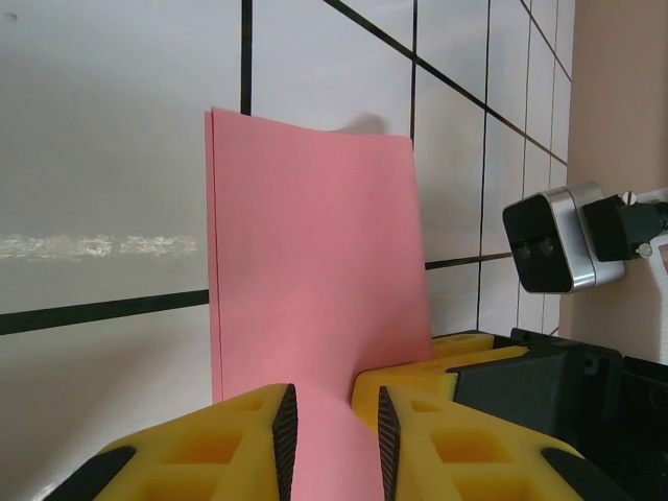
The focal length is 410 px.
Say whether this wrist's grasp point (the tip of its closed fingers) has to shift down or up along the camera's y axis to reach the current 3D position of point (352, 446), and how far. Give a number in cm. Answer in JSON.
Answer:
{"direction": "down", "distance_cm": 4.2}

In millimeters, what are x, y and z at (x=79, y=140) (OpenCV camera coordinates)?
(-53, -24, 86)

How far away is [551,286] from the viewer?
0.166 m

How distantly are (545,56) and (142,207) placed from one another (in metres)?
0.423

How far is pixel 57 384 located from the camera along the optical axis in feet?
0.280

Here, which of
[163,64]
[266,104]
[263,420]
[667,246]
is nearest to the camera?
[263,420]

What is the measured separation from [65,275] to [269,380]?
0.069 metres

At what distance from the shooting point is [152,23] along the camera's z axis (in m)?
0.096

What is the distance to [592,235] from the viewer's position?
0.152 m

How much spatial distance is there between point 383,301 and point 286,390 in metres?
0.086

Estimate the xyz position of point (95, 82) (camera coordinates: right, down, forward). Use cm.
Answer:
(-5.1, -3.6, 8.8)

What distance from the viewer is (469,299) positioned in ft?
0.874

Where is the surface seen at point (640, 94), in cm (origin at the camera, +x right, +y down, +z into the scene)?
(38.7, -19.9, 51.3)

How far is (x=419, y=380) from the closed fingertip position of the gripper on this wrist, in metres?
0.049

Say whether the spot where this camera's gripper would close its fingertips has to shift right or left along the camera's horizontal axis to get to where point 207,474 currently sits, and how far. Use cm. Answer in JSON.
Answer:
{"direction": "left", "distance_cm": 1.9}

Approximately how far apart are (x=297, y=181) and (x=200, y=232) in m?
0.040

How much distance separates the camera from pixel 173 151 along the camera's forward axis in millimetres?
102

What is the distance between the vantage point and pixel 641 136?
1.681 feet

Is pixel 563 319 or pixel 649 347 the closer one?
pixel 649 347

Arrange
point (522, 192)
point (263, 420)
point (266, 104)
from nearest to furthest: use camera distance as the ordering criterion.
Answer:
1. point (263, 420)
2. point (266, 104)
3. point (522, 192)

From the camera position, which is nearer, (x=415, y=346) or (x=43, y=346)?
(x=43, y=346)

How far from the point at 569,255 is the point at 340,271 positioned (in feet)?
0.284

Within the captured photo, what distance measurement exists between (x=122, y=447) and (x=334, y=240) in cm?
10.0

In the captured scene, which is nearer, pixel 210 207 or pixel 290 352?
pixel 210 207

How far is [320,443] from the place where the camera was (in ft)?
0.492

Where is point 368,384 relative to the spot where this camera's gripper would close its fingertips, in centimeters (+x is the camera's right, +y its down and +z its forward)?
(1.2, 1.3, 5.5)

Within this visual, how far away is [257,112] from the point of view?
123mm
